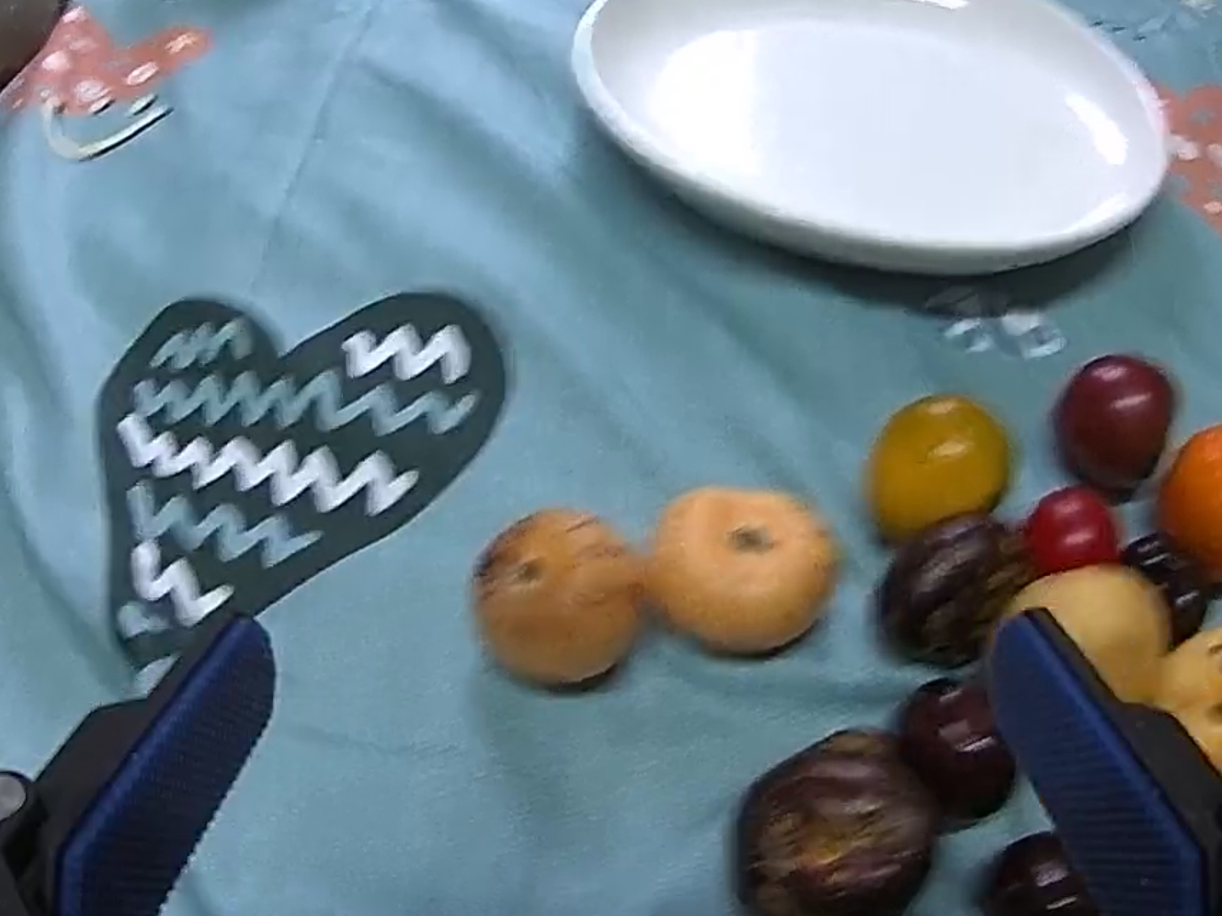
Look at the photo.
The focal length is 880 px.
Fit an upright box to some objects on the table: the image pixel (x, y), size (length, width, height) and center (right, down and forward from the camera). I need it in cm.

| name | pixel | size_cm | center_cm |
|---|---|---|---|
| yellow fruit | [556, 598] | [3.7, 3.4, 3.1] | [-1.1, 3.6, 20.4] |
| yellow fruit | [733, 570] | [4.2, 3.5, 2.6] | [3.0, 3.1, 21.0] |

